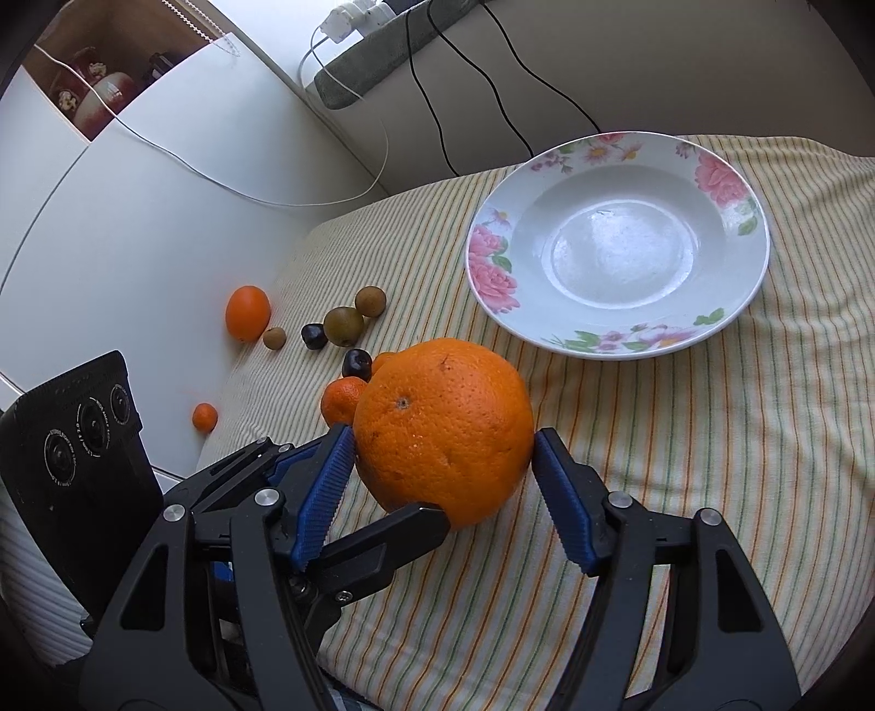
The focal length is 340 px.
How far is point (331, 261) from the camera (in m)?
0.38
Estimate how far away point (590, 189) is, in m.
0.19
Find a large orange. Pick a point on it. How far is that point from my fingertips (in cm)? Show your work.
Where the fingertips would meet: pixel (442, 438), depth ≈ 12.9 cm
Large orange: pixel (442, 425), depth ≈ 9.8 cm
Forward = object depth - fingertip depth = 9.8 - 12.9 = -3.1 cm
Right of the fingertips ≈ -0.1 cm
Down from the fingertips ≈ -1.3 cm
Straight-line distance = sqrt(forward^2 + right^2 + down^2) = sqrt((-3.1)^2 + (-0.1)^2 + (-1.3)^2) = 3.4 cm
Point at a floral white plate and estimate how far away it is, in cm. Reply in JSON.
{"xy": [618, 245], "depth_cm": 17.1}
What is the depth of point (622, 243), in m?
0.17
